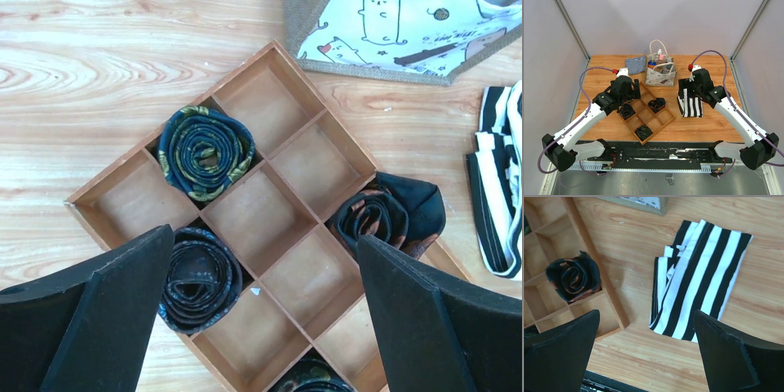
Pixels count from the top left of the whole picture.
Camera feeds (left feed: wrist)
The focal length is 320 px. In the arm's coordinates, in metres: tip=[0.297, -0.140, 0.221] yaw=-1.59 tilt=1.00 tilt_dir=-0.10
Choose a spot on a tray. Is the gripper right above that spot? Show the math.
Tray: at (257, 216)
Going straight down, the gripper lands at: (241, 238)
Offset right in the image: about 0.018 m
Offset up in the image: about 0.024 m
Image right, in the arm's axes = (cos(yaw), sin(yaw)) = (cos(-1.59), sin(-1.59)) = (-0.019, -1.000)
Image up, in the arm's axes = (-sin(yaw), cos(yaw)) = (1.000, -0.019)
Move = offset right * image right + offset up * image up = 0.018 * (-0.019, -1.000) + 0.024 * (1.000, -0.019) = (0.024, -0.018) m
Goal = tip + move = (0.297, -0.140) + (0.024, -0.018) = (0.321, -0.158) m
Length of the move = sqrt(0.024^2 + (-0.018)^2) = 0.030 m
Lined up (within 0.02 m)? 0.030 >= 0.02, so no
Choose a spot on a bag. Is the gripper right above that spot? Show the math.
Bag: at (383, 37)
Going straight down, the gripper lands at: (241, 238)
Offset right in the image: about 0.125 m
Offset up in the image: about 0.194 m
Image right, in the arm's axes = (cos(yaw), sin(yaw)) = (cos(-1.59), sin(-1.59)) = (-0.019, -1.000)
Image up, in the arm's axes = (-sin(yaw), cos(yaw)) = (1.000, -0.019)
Move = offset right * image right + offset up * image up = 0.125 * (-0.019, -1.000) + 0.194 * (1.000, -0.019) = (0.192, -0.129) m
Goal = tip + move = (0.297, -0.140) + (0.192, -0.129) = (0.489, -0.269) m
Length of the move = sqrt(0.192^2 + (-0.129)^2) = 0.231 m
Lined up (within 0.02 m)? 0.231 >= 0.02, so no
